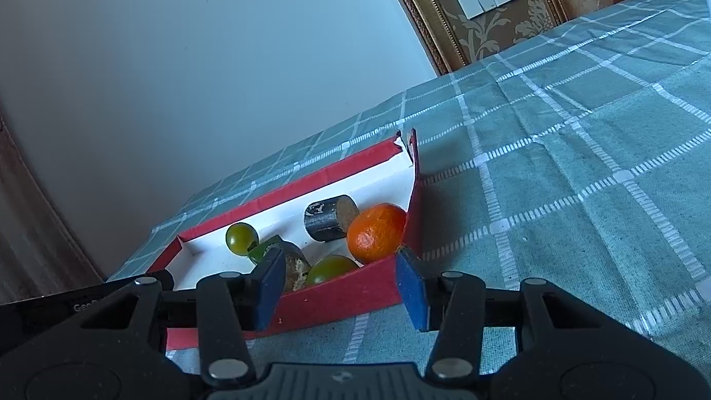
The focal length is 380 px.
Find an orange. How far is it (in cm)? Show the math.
Location: (374, 234)
Edge pixels: (347, 246), (405, 219)
Size in the image = sqrt((405 - 347)**2 + (246 - 219)**2) = 64 px
Actual size ~ 4.2 cm
Depth = focal length * actual size / size in the image = 380 * 4.2 / 64 = 24.9 cm
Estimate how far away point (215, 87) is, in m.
0.943
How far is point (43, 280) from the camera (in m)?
0.865
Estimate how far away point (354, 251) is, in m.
0.242
